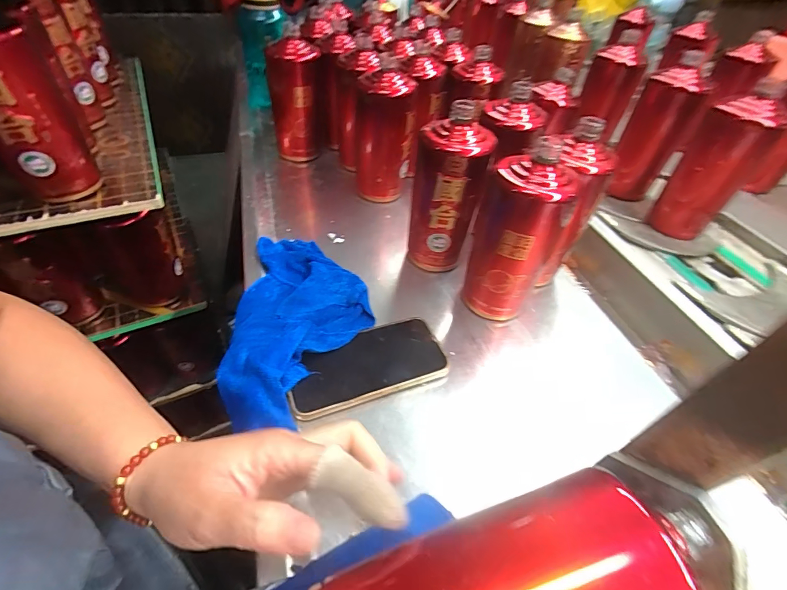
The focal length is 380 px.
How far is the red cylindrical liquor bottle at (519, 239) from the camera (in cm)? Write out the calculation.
Edges: (551, 137), (481, 317)
Real size across the view: about 20.6 cm
Size in pixels = sqrt((551 - 481)^2 + (317 - 137)^2) = 193 px
Depth = focal length * real size / size in pixels = 380 * 20.6 / 193 = 40.6 cm
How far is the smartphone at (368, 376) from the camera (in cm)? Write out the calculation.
Edges: (288, 396), (441, 346)
Real size across the view: about 16.2 cm
Size in pixels = sqrt((441 - 288)^2 + (396 - 346)^2) = 161 px
Depth = focal length * real size / size in pixels = 380 * 16.2 / 161 = 38.2 cm
